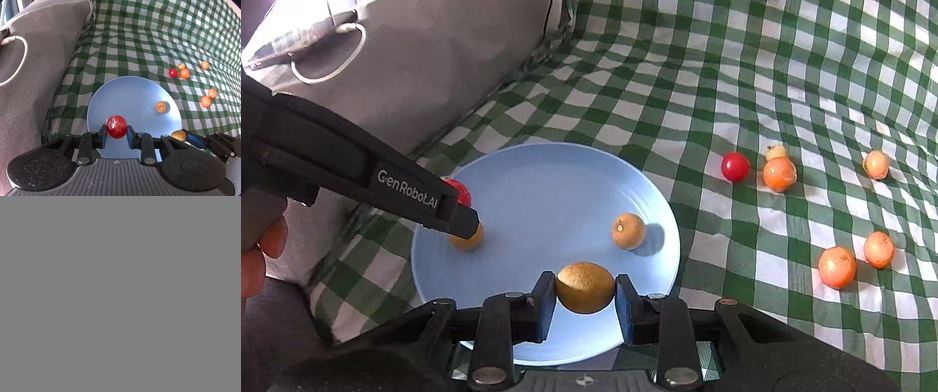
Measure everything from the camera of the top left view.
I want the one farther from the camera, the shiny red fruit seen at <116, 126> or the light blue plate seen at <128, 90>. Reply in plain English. Looks like the light blue plate.
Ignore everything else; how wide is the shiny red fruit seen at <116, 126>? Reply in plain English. I'd put it at 2.5 centimetres.
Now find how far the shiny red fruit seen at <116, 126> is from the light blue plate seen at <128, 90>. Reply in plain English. About 12.1 centimetres.
